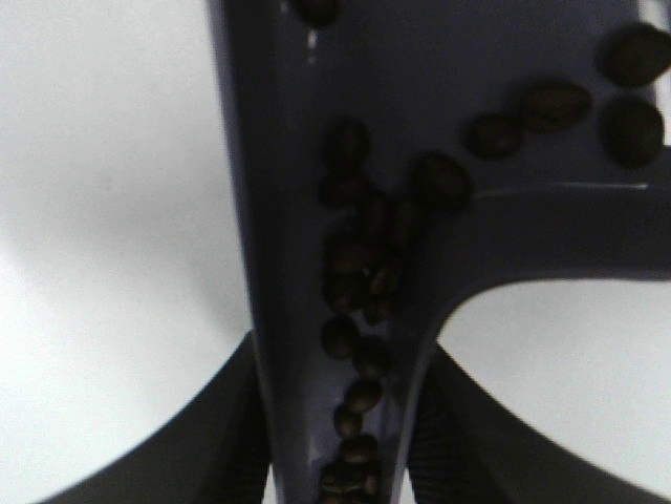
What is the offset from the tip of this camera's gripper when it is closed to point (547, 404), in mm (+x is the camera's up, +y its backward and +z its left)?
(-14, -16, -56)

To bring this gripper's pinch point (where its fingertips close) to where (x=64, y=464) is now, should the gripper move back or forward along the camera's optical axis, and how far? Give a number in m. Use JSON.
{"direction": "forward", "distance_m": 0.047}

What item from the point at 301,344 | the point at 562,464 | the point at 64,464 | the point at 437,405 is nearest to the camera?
the point at 562,464

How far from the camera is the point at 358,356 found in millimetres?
114

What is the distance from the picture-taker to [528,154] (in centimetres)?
9.5

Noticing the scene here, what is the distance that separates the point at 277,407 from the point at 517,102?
8.1 cm

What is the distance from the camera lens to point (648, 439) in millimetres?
142

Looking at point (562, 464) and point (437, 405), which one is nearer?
point (562, 464)

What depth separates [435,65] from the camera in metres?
0.089

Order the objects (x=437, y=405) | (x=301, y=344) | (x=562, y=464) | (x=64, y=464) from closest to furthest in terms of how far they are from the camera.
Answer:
(x=562, y=464) < (x=437, y=405) < (x=301, y=344) < (x=64, y=464)

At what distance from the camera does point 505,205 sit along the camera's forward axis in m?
0.099

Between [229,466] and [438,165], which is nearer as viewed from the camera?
[229,466]

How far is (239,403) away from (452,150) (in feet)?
0.191

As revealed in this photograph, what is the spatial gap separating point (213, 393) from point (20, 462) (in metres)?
0.122

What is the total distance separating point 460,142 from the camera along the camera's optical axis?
9.5 centimetres

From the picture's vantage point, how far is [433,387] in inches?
3.58

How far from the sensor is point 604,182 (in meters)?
0.096

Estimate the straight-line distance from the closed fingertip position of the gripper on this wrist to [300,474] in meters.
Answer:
0.033

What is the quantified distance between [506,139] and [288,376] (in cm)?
6.9

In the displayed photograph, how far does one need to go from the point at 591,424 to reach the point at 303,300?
0.293 ft

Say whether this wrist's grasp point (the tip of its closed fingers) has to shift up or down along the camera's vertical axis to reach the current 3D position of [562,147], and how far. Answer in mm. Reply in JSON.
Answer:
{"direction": "up", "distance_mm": 46}

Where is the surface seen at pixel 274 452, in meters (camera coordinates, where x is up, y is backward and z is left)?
(-0.052, -0.122, 0.014)

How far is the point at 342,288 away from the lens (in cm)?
10.5

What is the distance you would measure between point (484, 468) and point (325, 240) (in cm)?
5.2

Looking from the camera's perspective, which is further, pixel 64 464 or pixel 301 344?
pixel 64 464

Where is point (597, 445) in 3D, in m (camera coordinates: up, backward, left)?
(-0.060, -0.145, -0.073)

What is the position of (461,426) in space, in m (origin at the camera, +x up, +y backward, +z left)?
(-0.029, -0.078, -0.019)
